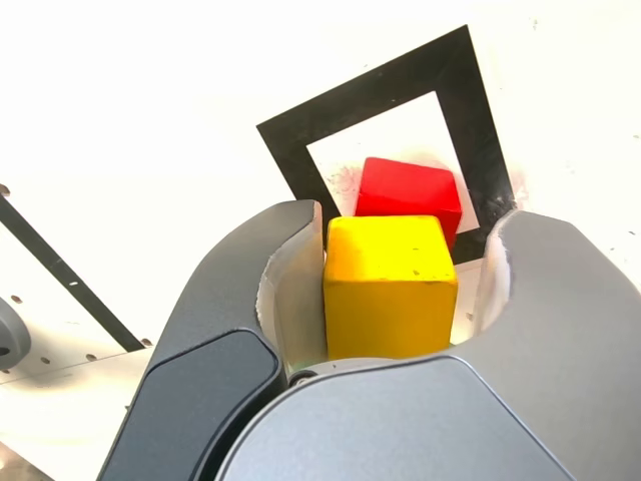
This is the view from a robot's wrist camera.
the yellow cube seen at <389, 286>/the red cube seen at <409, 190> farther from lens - The red cube
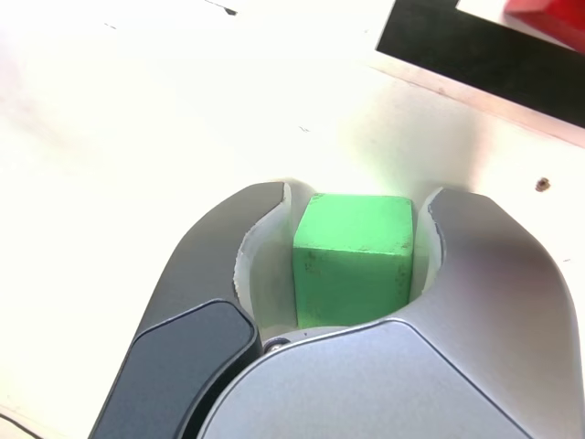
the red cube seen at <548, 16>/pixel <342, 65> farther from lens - Pixel <342, 65>
